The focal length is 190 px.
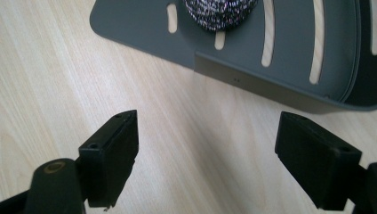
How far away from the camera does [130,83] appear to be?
0.524 ft

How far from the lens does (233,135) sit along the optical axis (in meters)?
0.155

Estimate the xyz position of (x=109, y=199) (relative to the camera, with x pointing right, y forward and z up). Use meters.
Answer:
(-0.028, 0.068, -0.032)

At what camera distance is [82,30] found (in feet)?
0.537

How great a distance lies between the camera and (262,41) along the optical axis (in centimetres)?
15.7

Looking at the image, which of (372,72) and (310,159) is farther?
(372,72)

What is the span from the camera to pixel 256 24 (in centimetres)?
15.8

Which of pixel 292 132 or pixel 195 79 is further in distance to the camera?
pixel 195 79

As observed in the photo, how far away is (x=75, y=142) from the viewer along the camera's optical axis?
0.521 feet

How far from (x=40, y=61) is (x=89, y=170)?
0.487 feet

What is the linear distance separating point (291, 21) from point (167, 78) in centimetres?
11.3

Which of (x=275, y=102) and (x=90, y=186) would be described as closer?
(x=90, y=186)

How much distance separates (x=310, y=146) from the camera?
0.073 meters

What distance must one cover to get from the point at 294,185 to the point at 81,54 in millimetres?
205

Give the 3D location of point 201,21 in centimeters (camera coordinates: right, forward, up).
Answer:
(1.0, 14.1, 6.3)

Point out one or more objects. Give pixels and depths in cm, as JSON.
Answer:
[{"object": "ball", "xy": [220, 13], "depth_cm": 12.8}]

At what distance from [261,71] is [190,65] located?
58mm

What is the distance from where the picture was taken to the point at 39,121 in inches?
6.34
